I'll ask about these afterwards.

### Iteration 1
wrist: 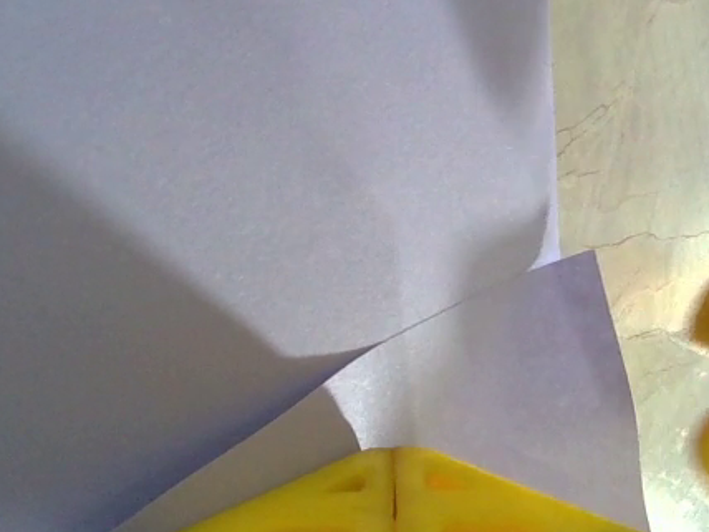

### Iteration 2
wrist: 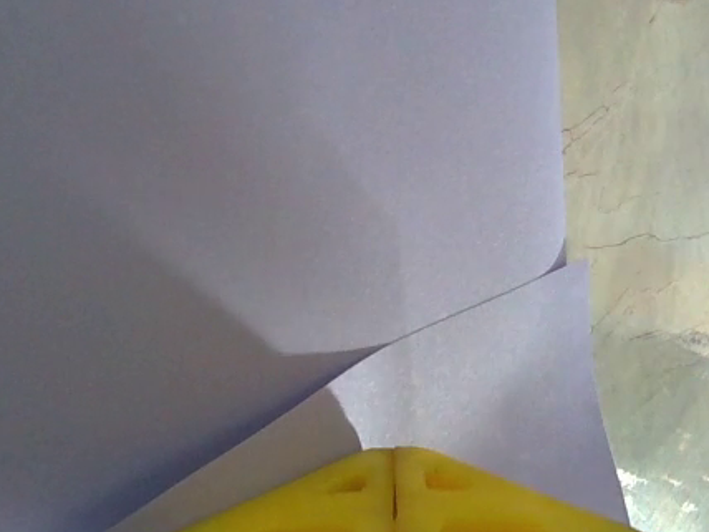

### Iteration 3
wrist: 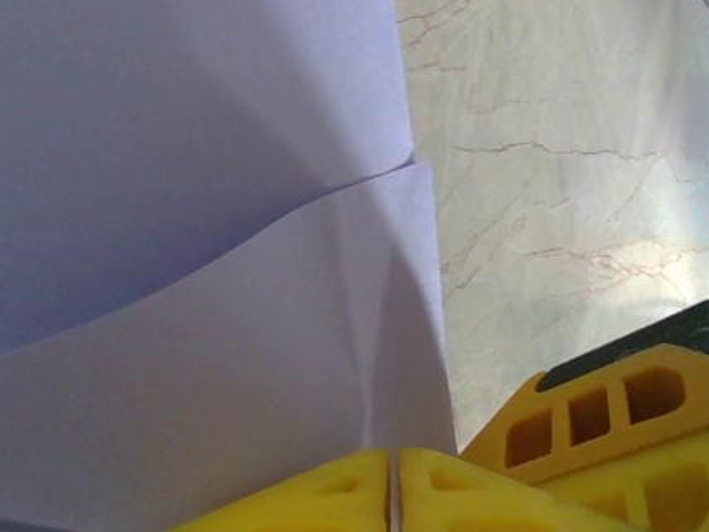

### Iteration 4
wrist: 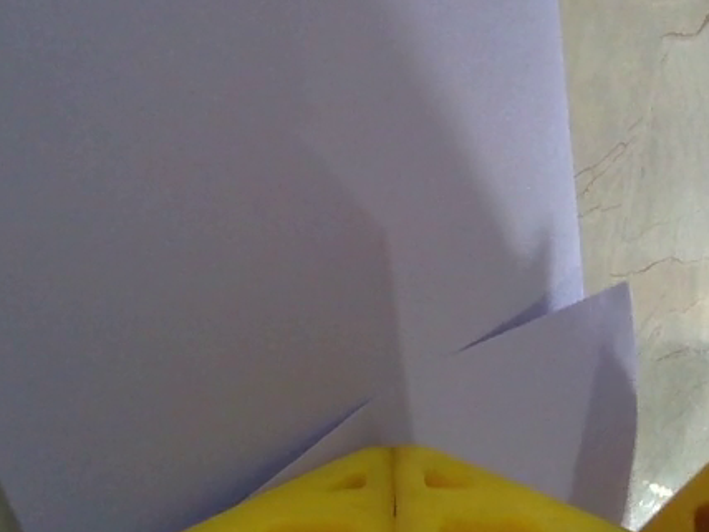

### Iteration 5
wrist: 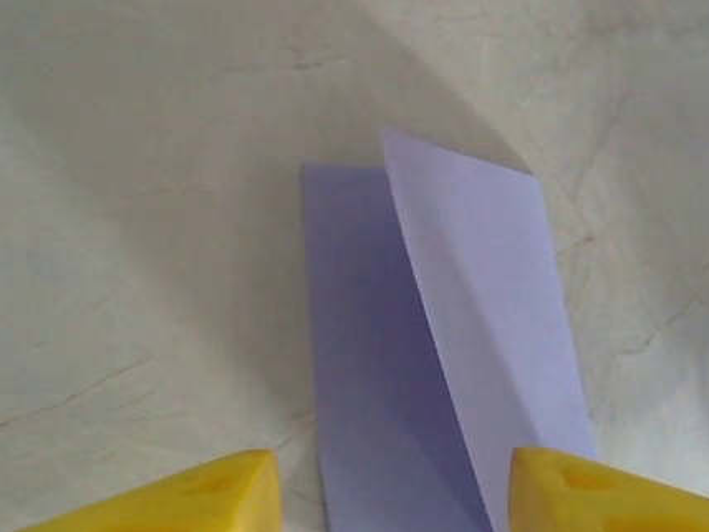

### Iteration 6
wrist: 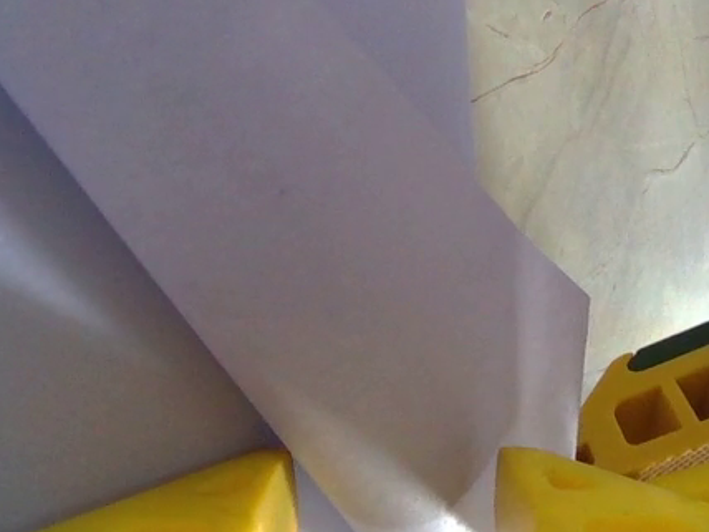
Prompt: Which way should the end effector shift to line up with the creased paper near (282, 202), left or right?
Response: Left

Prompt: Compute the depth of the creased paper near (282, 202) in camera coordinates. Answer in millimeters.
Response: 80 mm

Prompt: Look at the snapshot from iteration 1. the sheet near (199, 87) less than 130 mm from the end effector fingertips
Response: Yes

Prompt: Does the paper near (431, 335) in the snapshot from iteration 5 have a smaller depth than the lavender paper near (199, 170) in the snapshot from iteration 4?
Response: No

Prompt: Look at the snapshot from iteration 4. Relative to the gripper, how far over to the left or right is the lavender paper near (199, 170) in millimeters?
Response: Left by 22 mm

